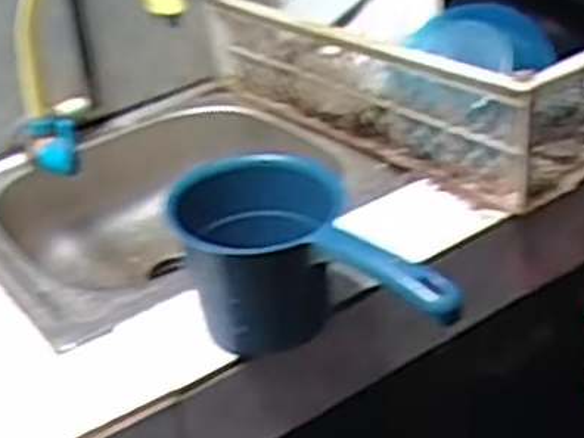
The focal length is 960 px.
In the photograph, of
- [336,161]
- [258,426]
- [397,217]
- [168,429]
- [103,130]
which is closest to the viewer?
[168,429]

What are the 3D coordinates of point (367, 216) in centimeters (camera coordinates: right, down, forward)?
(7.3, -0.3, 94.6)

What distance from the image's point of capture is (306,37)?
1.03 m

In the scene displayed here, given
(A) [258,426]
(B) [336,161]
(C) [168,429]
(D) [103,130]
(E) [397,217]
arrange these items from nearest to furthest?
(C) [168,429]
(A) [258,426]
(E) [397,217]
(B) [336,161]
(D) [103,130]

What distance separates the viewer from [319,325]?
0.77 meters

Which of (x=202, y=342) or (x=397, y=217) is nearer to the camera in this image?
(x=202, y=342)

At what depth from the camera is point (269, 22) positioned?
3.494 feet

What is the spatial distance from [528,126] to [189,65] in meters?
0.48

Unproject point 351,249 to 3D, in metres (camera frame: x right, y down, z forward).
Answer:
(0.041, 0.022, 0.677)

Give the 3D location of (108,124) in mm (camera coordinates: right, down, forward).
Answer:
(-231, -119, 1196)

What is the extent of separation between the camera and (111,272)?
110.4 cm

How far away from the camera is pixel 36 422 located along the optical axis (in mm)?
760

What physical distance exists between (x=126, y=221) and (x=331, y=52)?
33.9 cm

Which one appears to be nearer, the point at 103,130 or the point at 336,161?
the point at 336,161

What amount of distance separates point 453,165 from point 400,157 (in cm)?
7.1

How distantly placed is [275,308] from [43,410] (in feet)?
0.70

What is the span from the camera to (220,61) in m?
1.17

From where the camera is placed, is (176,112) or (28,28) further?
(176,112)

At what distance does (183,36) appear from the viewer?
114.3 cm

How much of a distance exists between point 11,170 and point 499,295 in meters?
0.56

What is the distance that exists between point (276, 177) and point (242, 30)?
0.39 m

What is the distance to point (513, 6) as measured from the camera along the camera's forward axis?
962 mm

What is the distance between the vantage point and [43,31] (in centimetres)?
101.8
